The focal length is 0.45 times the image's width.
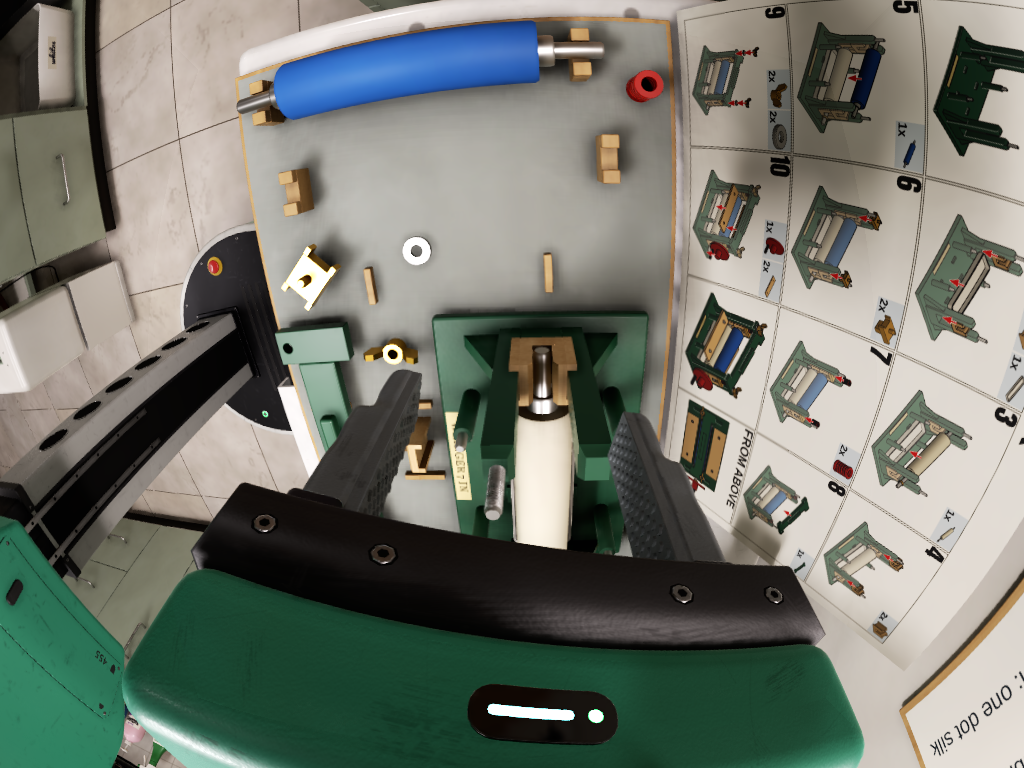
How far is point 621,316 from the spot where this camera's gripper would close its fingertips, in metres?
0.210

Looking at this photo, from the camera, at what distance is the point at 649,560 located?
0.254 feet

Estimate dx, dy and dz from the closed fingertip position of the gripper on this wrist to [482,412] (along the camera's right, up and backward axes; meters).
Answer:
(-0.027, -0.013, -0.227)

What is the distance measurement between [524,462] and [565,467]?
0.031 m

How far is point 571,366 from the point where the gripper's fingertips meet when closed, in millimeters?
127

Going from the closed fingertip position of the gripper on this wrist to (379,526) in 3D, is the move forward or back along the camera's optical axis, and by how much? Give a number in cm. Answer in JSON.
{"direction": "back", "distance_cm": 9.1}

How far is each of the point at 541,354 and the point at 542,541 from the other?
0.159m

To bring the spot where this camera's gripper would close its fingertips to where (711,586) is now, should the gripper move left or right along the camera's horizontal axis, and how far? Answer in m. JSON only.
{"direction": "right", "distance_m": 0.034}

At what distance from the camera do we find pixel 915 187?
0.162 meters

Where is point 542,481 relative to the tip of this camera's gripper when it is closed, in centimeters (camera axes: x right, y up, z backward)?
(2.0, -5.9, -16.8)

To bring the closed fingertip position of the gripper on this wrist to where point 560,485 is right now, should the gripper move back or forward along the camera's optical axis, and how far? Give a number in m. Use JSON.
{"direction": "forward", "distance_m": 0.175}

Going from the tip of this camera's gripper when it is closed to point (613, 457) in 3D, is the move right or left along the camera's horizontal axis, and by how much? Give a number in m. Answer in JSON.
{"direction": "right", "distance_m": 0.033}

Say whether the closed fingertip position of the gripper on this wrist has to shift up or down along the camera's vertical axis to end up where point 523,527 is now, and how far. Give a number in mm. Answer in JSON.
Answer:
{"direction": "down", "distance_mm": 105}

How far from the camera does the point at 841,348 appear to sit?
23.7 cm

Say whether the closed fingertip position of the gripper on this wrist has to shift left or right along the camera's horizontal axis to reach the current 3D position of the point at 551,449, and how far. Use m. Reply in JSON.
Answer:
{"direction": "right", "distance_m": 0.025}

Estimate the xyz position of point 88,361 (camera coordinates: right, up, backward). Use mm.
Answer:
(-1809, 96, -1399)

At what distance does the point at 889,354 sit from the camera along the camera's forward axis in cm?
20.7

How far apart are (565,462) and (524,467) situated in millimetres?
30

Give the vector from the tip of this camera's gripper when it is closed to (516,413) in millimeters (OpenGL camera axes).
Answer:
(0, -5, -90)

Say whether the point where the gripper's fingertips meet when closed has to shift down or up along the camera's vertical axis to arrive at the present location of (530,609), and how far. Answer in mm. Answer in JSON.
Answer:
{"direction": "down", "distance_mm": 22}
